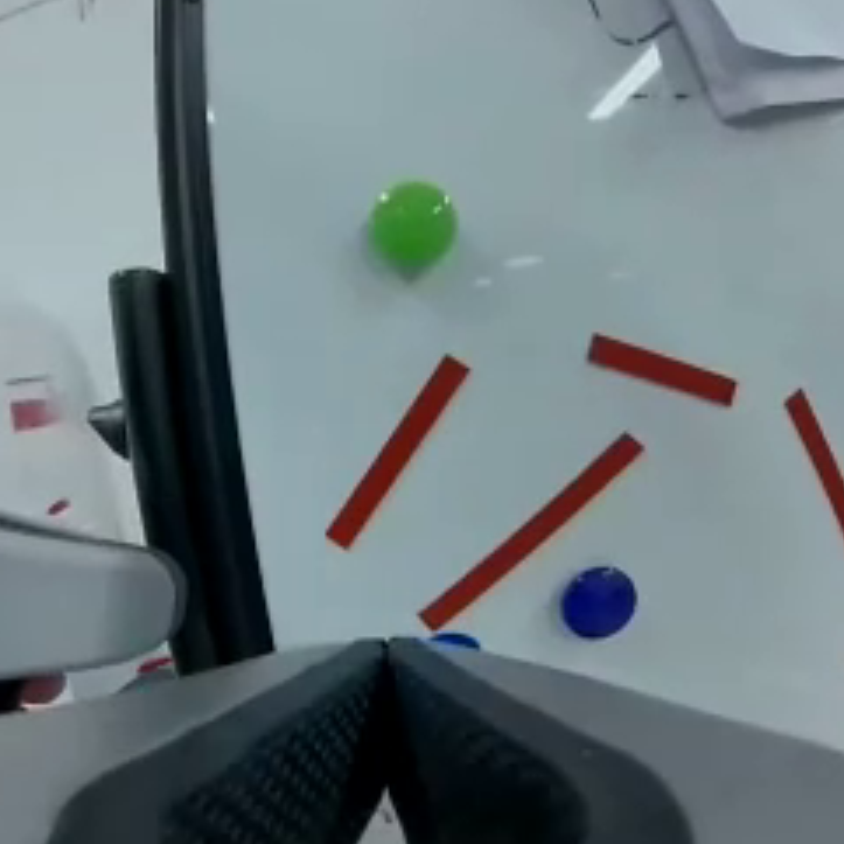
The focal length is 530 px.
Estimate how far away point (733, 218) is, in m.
0.183
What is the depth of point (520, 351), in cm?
18.6
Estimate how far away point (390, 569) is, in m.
0.190
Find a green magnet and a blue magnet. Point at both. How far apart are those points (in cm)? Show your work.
Green magnet: at (418, 218), depth ≈ 17.4 cm
Blue magnet: at (604, 600), depth ≈ 18.3 cm
Offset in the image plane ≈ 15.5 cm
Depth offset = 18.3 − 17.4 = 0.9 cm
Total distance = √(offset in the image plane² + depth offset²) = √(15.5² + 0.9²) = 15.5 cm
